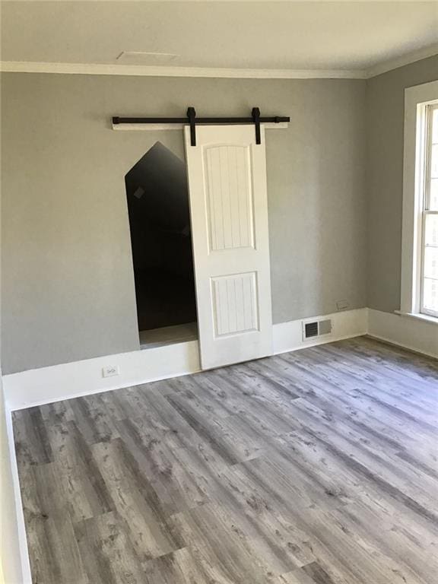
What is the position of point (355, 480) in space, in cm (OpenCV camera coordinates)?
(71, 99, 263)

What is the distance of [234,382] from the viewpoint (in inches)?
160

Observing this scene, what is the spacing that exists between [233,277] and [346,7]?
7.30ft

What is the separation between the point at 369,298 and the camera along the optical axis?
502 cm

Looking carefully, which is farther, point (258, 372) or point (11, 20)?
point (258, 372)

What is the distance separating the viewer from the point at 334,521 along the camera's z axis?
2328mm

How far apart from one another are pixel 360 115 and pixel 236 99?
1.30 metres

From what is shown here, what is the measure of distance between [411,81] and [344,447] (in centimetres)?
303

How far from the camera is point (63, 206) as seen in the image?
3.74 metres

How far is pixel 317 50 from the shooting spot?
145 inches

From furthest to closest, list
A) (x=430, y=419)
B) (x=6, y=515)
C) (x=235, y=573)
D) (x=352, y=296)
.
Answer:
(x=352, y=296) → (x=430, y=419) → (x=235, y=573) → (x=6, y=515)

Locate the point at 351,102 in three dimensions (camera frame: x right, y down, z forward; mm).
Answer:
(1229, -1757, 4660)

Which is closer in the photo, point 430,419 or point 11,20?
point 11,20

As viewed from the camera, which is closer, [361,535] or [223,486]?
[361,535]

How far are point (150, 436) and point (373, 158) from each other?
3253 mm

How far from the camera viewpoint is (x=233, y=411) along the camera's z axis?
11.6 feet

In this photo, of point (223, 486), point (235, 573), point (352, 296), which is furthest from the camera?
point (352, 296)

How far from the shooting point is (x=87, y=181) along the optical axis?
3783 millimetres

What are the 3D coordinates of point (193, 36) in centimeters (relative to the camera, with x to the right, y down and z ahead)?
(-16, -158, 312)

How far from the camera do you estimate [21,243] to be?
364 cm

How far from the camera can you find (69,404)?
12.5 feet

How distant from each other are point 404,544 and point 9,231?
10.2ft

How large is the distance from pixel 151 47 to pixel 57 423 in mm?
2609
